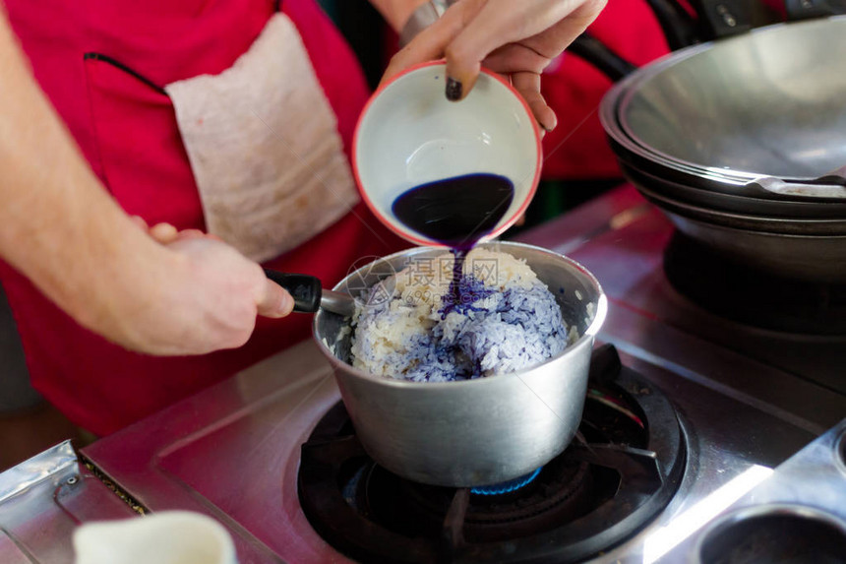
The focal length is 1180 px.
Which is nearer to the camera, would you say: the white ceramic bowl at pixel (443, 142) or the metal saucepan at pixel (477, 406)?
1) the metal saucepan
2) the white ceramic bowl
1) the metal saucepan
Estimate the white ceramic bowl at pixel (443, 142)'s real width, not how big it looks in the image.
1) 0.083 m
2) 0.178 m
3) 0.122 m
3) 0.122 m
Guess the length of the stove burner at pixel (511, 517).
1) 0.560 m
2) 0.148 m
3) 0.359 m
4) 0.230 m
4) 0.230 m
